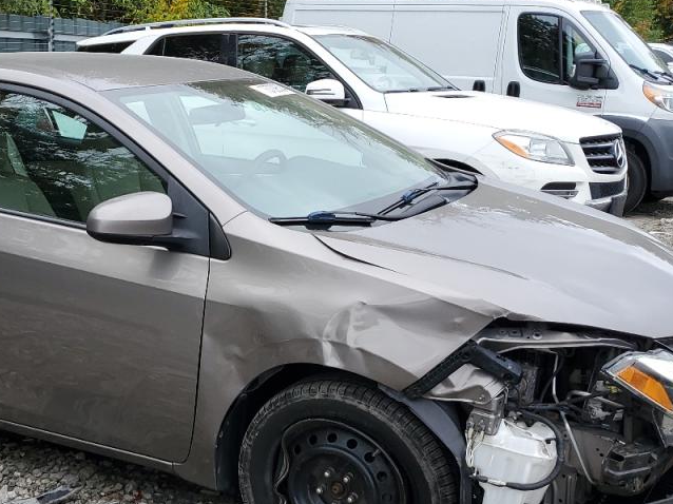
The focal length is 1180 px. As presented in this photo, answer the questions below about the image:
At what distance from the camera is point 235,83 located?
5.04 metres

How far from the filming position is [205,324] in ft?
12.8

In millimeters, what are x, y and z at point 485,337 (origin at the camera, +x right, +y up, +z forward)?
(452, -264, 3638)

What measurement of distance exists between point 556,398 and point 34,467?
86.2 inches

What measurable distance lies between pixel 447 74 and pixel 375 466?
9.81 m

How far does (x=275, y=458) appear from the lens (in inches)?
153

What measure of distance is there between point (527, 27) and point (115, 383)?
962 cm

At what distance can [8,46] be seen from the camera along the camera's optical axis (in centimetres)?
1466

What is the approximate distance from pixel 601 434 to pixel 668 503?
11.4 inches

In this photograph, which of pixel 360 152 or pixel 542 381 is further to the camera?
pixel 360 152

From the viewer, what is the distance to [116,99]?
435 centimetres

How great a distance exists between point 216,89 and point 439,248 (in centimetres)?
139

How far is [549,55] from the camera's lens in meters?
12.8

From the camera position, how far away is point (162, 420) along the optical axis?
404cm

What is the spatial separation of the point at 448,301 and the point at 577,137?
6.61 meters

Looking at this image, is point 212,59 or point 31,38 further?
point 31,38

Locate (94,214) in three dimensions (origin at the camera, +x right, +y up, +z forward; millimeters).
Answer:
(-806, 126, 3885)

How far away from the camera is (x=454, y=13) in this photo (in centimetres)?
1309

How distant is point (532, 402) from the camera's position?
372cm

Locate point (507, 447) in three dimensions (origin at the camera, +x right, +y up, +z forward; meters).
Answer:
(0.51, -0.59, 3.57)

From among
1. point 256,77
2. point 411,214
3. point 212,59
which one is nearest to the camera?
point 411,214

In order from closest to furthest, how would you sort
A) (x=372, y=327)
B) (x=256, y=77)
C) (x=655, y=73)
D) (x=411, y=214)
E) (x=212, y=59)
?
(x=372, y=327) < (x=411, y=214) < (x=256, y=77) < (x=212, y=59) < (x=655, y=73)

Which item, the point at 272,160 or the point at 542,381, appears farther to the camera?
the point at 272,160
